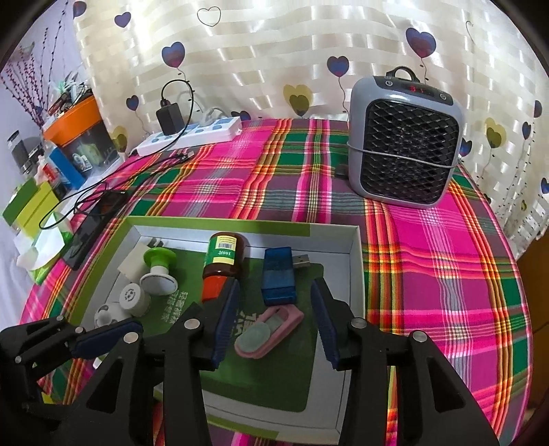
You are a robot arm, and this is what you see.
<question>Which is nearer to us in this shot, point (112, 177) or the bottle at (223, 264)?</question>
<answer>bottle at (223, 264)</answer>
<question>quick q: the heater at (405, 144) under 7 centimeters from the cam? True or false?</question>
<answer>false</answer>
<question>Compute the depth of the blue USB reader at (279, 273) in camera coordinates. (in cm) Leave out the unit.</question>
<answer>13.7</answer>
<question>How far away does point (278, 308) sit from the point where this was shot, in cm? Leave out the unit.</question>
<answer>13.0</answer>
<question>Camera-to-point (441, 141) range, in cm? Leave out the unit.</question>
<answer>13.0</answer>
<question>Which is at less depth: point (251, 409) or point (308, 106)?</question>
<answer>point (251, 409)</answer>
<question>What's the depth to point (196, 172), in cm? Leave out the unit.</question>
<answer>30.1</answer>
